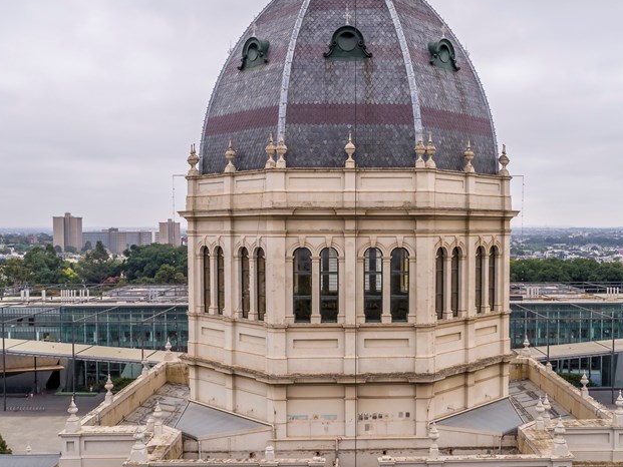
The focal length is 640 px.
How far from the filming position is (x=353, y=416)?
27693 mm

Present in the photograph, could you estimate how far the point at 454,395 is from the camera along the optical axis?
2907cm

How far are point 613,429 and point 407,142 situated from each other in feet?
51.1

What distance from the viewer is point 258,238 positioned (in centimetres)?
2873

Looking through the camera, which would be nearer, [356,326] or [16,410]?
[356,326]

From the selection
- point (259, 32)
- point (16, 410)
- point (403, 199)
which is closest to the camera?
point (403, 199)

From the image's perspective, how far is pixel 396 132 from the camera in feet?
93.3

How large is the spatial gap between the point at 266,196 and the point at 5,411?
63.0 meters

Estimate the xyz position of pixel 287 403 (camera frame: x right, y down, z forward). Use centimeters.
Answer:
(-103, 743, 2801)

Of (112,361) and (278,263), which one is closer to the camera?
(278,263)

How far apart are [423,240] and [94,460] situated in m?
17.0

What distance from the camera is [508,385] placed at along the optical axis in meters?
32.7

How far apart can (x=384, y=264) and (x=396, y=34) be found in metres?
10.9

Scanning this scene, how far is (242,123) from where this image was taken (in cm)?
3060

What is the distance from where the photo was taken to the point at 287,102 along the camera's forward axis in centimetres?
2909

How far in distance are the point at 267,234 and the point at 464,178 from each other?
9.36 m

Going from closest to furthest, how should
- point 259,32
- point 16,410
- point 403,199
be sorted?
point 403,199 → point 259,32 → point 16,410

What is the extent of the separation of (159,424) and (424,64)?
2029cm

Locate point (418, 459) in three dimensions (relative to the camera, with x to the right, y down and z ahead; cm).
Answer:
(416, 878, 2430)

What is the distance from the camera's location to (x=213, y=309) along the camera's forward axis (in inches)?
1214

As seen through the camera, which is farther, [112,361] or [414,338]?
[112,361]

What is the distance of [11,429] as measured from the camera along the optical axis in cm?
6932

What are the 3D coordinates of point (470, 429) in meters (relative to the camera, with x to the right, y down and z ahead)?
(7.06, 8.76, 27.77)
